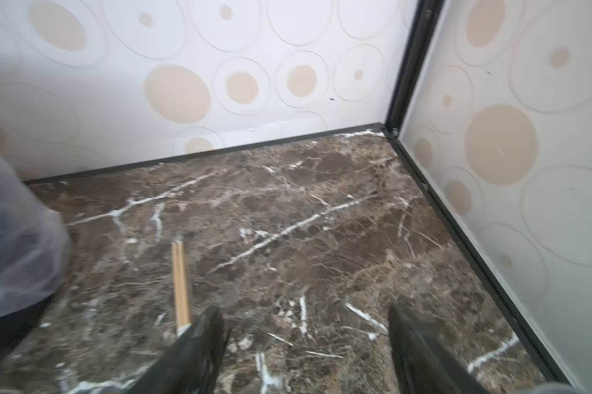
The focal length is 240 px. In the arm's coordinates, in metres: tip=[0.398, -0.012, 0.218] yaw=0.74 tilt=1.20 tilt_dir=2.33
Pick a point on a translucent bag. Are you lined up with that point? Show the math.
Translucent bag: at (27, 278)
Where the gripper would land, going straight down: (312, 376)
Offset right in the picture: about -0.315 m
Offset up in the picture: about 0.071 m
Picture right, in the arm's axes = (cos(yaw), sin(yaw)) = (cos(0.74), sin(0.74)) = (0.738, 0.674)
Picture up, in the arm's axes = (-sin(yaw), cos(yaw)) = (-0.674, 0.738)
Move = offset right * picture right + offset up * picture up = -0.315 * (0.738, 0.674) + 0.071 * (-0.674, 0.738) = (-0.280, -0.160) m
Goal = tip + move = (0.398, -0.012) + (-0.280, -0.160) = (0.118, -0.172) m
Distance to move = sqrt((-0.280)^2 + (-0.160)^2) = 0.322 m
Lined up (within 0.02 m)? 0.322 >= 0.02, so no
